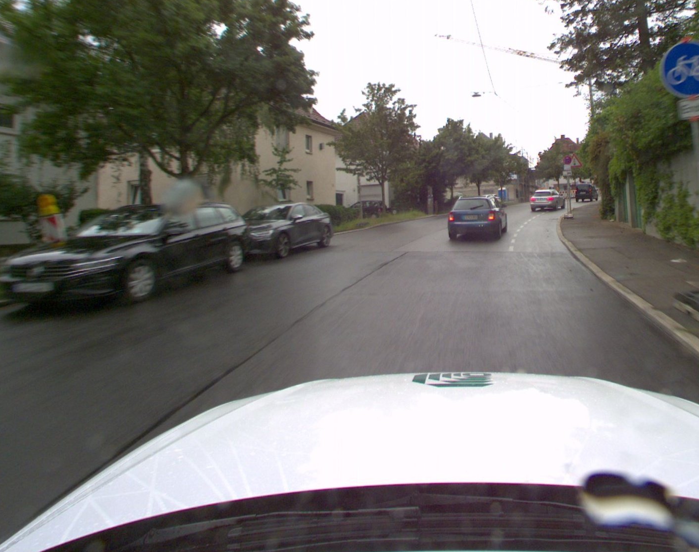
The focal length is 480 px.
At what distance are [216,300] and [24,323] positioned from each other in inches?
89.6

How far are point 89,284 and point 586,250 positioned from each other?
9.33 metres

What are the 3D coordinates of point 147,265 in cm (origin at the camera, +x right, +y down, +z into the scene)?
(-295, -25, 818)

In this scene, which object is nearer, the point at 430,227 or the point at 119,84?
the point at 119,84

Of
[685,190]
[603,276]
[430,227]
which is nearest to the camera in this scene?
[603,276]

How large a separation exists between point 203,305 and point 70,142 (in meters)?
8.47

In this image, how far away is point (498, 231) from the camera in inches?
582

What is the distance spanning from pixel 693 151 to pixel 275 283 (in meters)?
8.87

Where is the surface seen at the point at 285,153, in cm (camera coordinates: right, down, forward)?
(-325, -648, 2601)

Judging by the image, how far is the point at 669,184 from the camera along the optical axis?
34.0 ft

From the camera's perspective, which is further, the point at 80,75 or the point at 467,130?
the point at 467,130

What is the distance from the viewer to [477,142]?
37.9 meters

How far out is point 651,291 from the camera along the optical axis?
5602 millimetres

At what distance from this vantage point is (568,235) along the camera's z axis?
46.6 feet

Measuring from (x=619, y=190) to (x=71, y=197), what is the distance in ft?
73.4

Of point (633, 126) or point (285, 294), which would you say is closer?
point (285, 294)

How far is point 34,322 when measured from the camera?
740 cm

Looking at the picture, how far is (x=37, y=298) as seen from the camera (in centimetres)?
761

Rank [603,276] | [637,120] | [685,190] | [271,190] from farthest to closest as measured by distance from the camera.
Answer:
[271,190]
[637,120]
[685,190]
[603,276]

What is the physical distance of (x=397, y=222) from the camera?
2656 cm

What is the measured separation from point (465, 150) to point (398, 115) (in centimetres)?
1228

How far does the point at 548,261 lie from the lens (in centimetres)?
977

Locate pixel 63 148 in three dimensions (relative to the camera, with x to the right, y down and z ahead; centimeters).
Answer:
(-742, -349, 1425)
